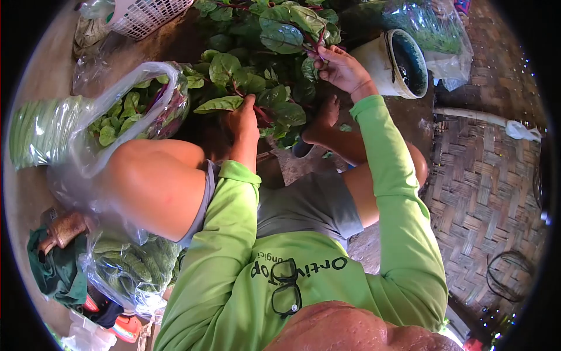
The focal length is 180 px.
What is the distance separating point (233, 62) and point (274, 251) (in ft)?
1.498

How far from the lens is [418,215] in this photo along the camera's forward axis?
243mm

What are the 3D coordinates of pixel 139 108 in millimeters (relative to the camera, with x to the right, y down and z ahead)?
(-351, -175, 318)

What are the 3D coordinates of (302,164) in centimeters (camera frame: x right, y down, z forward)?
(9.7, -6.1, 78.2)

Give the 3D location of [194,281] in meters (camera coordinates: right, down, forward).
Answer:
(-0.123, 0.146, 0.206)

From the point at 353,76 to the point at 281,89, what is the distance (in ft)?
0.727

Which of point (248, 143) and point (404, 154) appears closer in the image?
point (404, 154)

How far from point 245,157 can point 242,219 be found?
0.419 ft

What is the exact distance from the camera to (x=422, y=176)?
1.106 ft

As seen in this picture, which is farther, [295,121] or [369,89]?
[295,121]

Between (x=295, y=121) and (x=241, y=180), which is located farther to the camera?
(x=295, y=121)

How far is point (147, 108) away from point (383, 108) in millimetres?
539

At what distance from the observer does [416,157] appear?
34.9cm

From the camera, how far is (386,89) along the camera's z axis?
562 mm

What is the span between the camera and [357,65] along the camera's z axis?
30.2 cm

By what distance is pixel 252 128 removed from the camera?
1.286 ft

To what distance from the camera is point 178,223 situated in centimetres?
27.3

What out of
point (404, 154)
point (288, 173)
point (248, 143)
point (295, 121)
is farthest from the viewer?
point (288, 173)

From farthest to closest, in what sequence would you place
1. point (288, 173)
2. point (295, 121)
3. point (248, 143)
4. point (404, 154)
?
point (288, 173), point (295, 121), point (248, 143), point (404, 154)

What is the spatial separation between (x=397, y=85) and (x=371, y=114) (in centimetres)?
36.6

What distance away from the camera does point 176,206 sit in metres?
0.258

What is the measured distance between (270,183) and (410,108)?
1152 mm

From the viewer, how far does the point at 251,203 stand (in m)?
0.353
